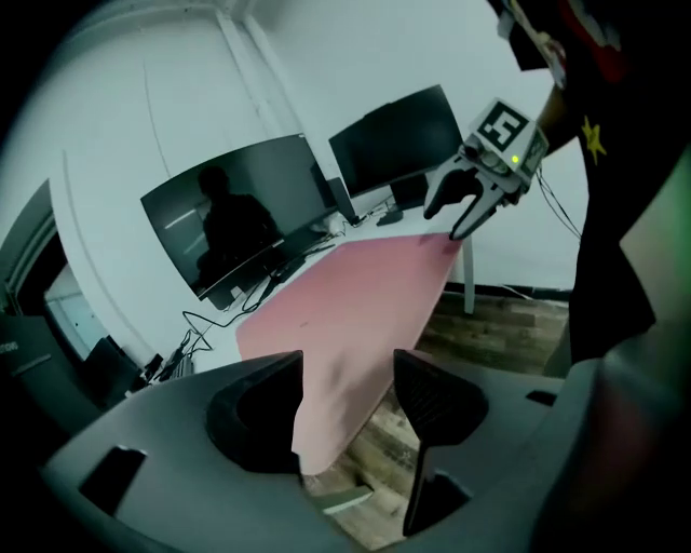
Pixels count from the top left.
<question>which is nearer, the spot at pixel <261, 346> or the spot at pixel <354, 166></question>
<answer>the spot at pixel <261, 346></answer>
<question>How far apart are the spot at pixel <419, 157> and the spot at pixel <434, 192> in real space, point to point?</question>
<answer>478 millimetres</answer>
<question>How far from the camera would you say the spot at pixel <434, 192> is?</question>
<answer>210 millimetres</answer>
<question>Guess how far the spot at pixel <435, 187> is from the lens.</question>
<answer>209 millimetres</answer>
